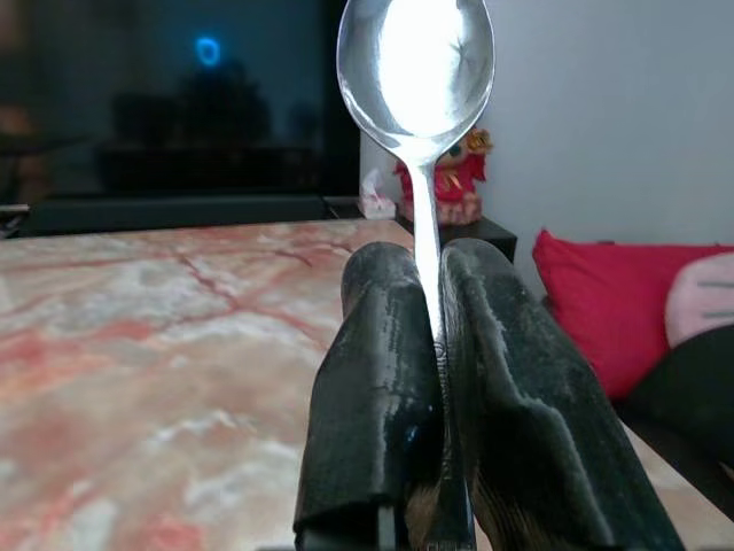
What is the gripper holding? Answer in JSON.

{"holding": "spoon"}

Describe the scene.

A black gripper holds a shiny metal spoon upright in front of a pink and white marbled surface. Behind it are a large dark screen and a figurine dressed in red. A red cushion sits on the right near a pale wall.

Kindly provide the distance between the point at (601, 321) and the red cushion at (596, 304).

1.3 inches

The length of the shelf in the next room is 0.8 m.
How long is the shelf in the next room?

The shelf in the next room is 0.8 m long.

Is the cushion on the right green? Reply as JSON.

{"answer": "no"}

